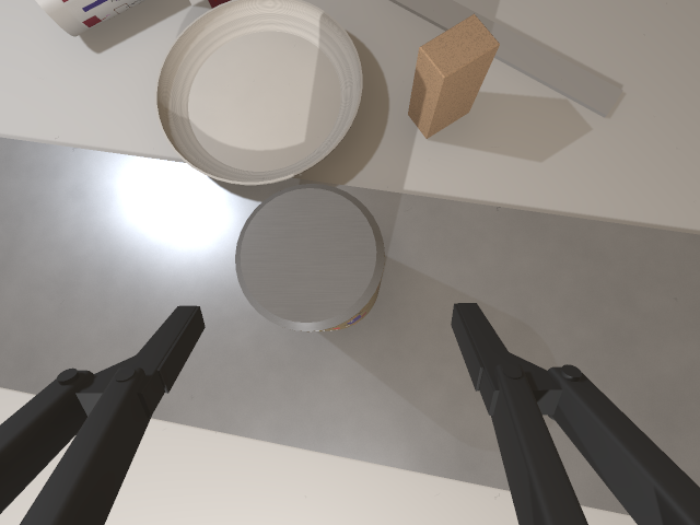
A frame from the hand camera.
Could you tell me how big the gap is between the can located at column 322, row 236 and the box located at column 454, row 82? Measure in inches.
4 inches

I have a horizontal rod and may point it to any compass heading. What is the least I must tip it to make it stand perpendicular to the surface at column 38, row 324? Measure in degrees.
90 deg

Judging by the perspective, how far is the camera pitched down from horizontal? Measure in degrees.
79 deg

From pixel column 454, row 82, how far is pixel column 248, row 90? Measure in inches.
7 inches

